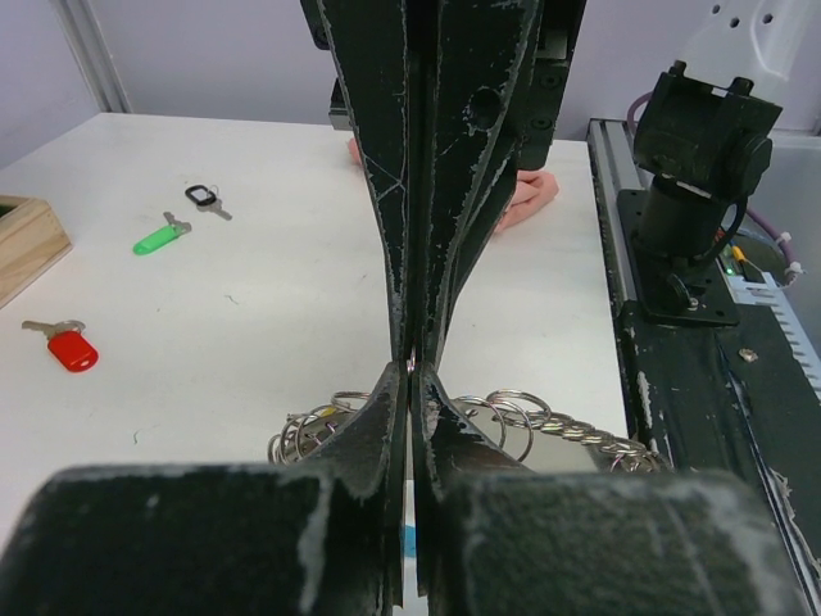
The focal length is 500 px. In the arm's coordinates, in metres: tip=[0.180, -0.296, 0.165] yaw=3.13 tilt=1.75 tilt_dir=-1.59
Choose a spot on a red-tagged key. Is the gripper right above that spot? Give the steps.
Red-tagged key: at (69, 347)
Spot straight below the gripper: (410, 371)
Offset right in the image ≈ -0.263 m
Offset up in the image ≈ 0.162 m
Image right, in the arm's axes = (cos(yaw), sin(yaw)) = (cos(3.13), sin(3.13)) = (-1.000, 0.012)
Image up, in the arm's axes = (-sin(yaw), cos(yaw)) = (-0.012, -1.000)
Move = offset right · image right + offset up · image up = -0.263 · (-1.000, 0.012) + 0.162 · (-0.012, -1.000) = (0.261, -0.165) m
Target = tip + move = (0.180, -0.296) + (0.261, -0.165) = (0.441, -0.461) m
Distance to move = √(0.261² + (-0.165)²) = 0.309 m
Lined up (within 0.02 m)? 0.309 ≥ 0.02, so no
